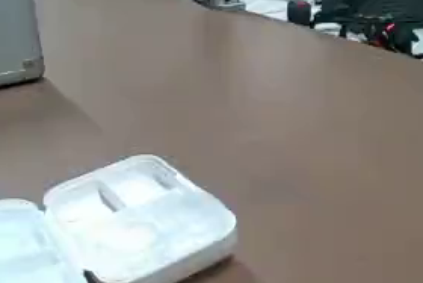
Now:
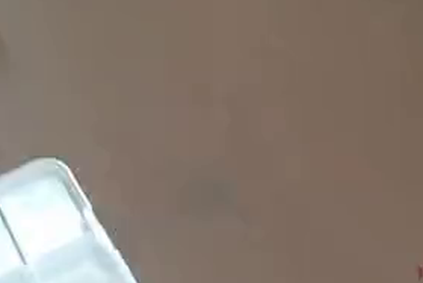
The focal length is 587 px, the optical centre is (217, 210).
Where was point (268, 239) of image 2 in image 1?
[330, 207]
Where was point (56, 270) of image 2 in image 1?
[156, 208]
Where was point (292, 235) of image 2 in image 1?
[350, 203]
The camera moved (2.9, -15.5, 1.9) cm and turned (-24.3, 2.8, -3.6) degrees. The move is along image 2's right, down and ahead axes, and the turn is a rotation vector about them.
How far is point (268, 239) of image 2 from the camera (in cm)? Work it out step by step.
Same point in image 1: (330, 207)
Lens distortion: small
With the camera's turn undone = (330, 207) rotated by (24.3, -2.8, 3.6) degrees = (318, -50)
Disparity in y = -50 - 239 = -289 px
Pixels from centre = -50 - 210 = -260 px
Depth = (focal length * move down - pixels from centre * move ahead) / disparity = (587 * (-15.5) - (-260) * 1.9) / (-289) = (-9098.5 - (-494)) / (-289) = -8604.5 / (-289) = 29.8 cm
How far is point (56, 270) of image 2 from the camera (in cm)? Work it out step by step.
Same point in image 1: (156, 208)
Lens distortion: small
With the camera's turn undone = (156, 208) rotated by (24.3, -2.8, 3.6) degrees = (128, -64)
Disparity in y = -64 - 270 = -334 px
Pixels from centre = -64 - 210 = -274 px
Depth = (focal length * move down - pixels from centre * move ahead) / disparity = (587 * (-15.5) - (-274) * 1.9) / (-334) = (-9098.5 - (-520.6)) / (-334) = -8577.9 / (-334) = 25.7 cm
